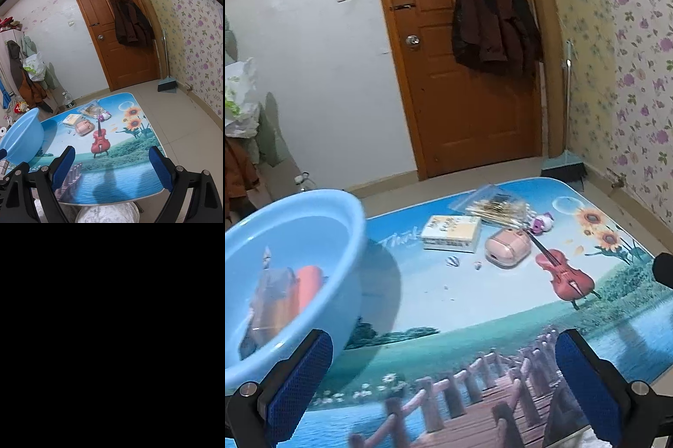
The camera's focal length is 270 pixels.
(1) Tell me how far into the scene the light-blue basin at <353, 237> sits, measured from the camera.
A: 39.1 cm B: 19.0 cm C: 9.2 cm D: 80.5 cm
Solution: B
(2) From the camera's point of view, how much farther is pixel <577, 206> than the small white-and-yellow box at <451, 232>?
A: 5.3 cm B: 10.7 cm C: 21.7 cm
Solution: A
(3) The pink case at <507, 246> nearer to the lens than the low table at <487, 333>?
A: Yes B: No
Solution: B
